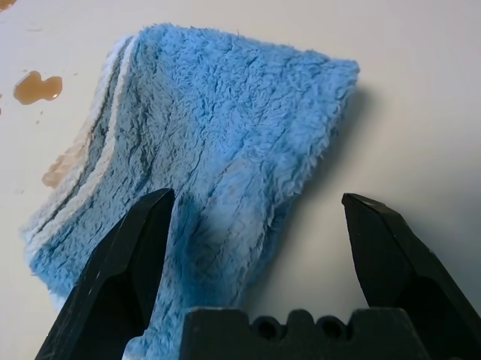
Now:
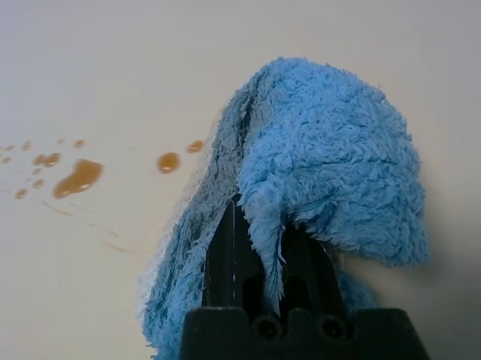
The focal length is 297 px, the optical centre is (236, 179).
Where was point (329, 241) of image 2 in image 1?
on the gripper
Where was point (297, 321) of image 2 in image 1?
on the gripper
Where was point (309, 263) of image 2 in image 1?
on the gripper
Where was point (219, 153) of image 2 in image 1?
moved
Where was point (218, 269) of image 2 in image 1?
on the gripper
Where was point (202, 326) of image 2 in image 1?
on the gripper
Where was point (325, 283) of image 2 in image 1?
on the gripper
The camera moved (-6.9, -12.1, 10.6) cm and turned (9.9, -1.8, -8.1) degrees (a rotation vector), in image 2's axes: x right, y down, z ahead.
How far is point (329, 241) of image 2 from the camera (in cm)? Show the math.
In image 1: it moves with the camera, so can't triangulate
Depth ≈ 9.3 cm
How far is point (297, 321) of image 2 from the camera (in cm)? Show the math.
In image 1: it moves with the camera, so can't triangulate
Depth ≈ 6.1 cm
